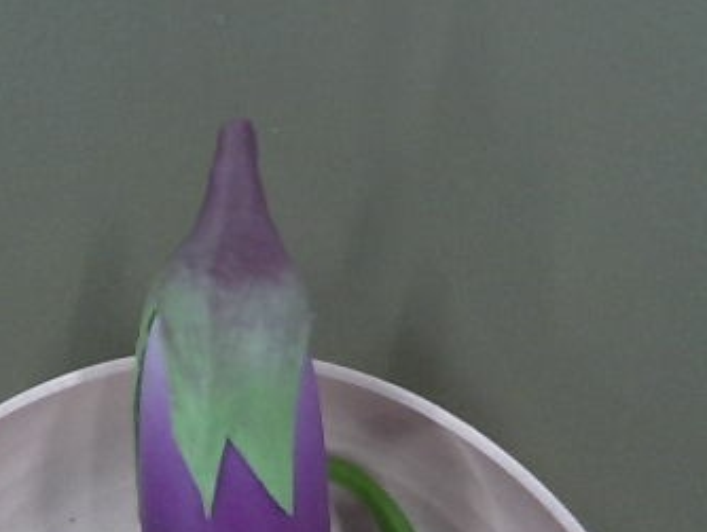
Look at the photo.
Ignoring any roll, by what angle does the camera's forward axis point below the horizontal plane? 83 degrees
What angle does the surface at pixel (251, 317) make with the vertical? 72 degrees
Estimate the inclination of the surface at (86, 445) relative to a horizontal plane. 45 degrees
